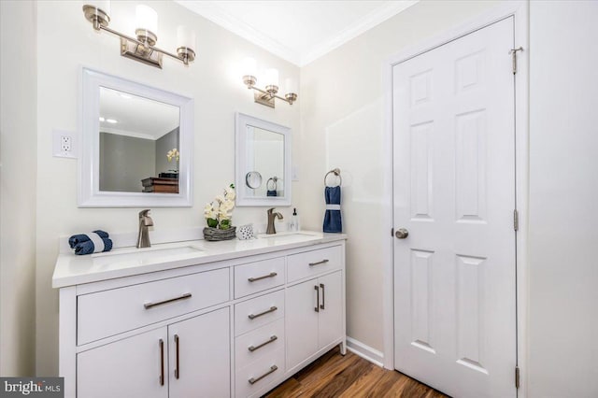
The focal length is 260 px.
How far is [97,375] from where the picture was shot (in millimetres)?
929

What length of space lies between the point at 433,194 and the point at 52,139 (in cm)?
205

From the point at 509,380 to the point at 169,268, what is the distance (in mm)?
1743

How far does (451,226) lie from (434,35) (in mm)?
1155

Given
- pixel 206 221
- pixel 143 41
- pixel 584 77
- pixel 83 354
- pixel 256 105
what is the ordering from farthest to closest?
pixel 256 105 → pixel 206 221 → pixel 143 41 → pixel 584 77 → pixel 83 354

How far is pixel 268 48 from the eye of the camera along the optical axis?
2162mm

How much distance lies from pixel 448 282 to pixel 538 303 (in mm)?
393

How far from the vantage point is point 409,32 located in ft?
5.58

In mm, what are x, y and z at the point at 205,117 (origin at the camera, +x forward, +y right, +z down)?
(1785, -649, -565)

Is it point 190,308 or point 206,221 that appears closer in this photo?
point 190,308

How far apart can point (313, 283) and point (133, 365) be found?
3.38ft

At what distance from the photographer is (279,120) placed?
227 centimetres

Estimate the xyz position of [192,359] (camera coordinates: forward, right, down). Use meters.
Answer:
(1.15, -0.48, 0.71)

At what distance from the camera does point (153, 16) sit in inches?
55.7

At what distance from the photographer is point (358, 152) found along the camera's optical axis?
1.97 meters

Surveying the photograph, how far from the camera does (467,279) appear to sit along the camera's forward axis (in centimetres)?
145

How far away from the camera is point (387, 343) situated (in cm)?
178

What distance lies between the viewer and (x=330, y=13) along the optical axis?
186cm

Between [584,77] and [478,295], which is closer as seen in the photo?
[584,77]

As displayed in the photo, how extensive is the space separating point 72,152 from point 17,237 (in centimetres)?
57

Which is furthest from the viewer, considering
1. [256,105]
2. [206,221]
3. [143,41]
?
[256,105]

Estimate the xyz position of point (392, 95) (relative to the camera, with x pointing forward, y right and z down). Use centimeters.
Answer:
(176, 64, -70)
